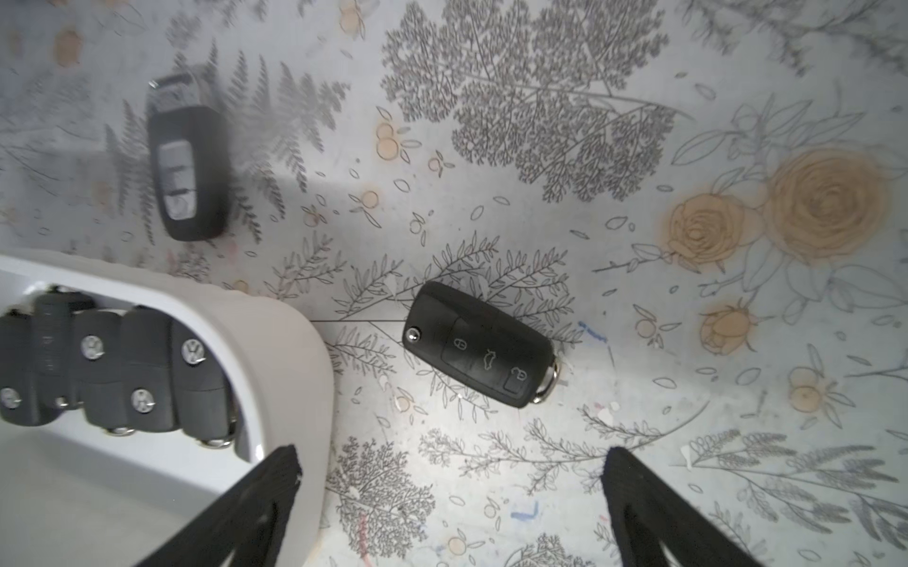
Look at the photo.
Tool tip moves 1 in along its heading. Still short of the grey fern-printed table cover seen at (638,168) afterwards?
yep
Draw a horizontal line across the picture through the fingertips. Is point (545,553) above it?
nope
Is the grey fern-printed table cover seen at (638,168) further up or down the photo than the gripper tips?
up
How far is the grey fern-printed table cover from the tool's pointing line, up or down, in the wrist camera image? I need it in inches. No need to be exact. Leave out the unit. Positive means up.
3
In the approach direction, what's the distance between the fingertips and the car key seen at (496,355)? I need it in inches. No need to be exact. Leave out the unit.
2
